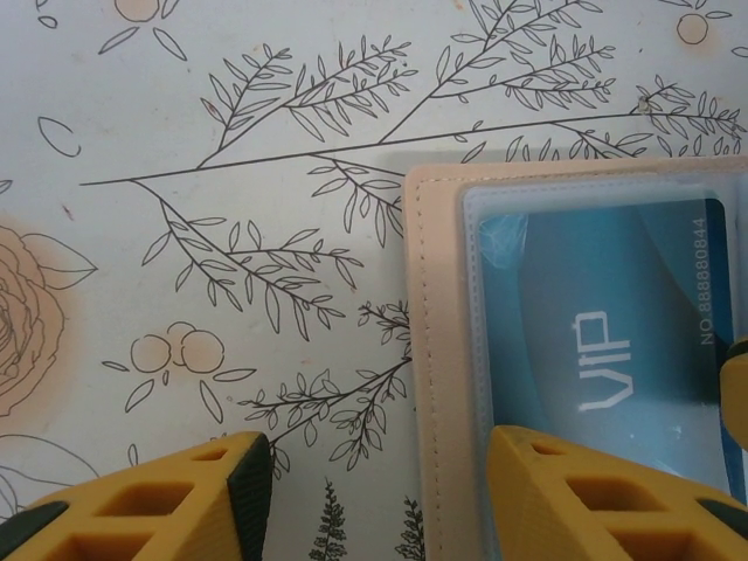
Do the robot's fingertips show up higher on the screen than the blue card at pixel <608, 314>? No.
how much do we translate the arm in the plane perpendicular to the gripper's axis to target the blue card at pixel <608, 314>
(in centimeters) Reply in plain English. The planar move that aligns the end effector with the blue card at pixel <608, 314> is 5.0 centimetres to the right and 2.3 centimetres up.
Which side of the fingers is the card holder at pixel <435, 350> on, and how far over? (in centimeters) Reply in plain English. The left-right offset of the card holder at pixel <435, 350> with respect to the end effector is 1.2 centimetres to the right.
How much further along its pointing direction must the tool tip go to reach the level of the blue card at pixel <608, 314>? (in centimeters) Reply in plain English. Projected onto the approach axis, the distance from the fingertips to the blue card at pixel <608, 314> comes to 1.7 centimetres.
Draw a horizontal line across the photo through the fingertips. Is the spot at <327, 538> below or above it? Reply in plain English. The spot at <327, 538> appears below the fingertips in the photo.
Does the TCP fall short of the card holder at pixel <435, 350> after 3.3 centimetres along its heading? No
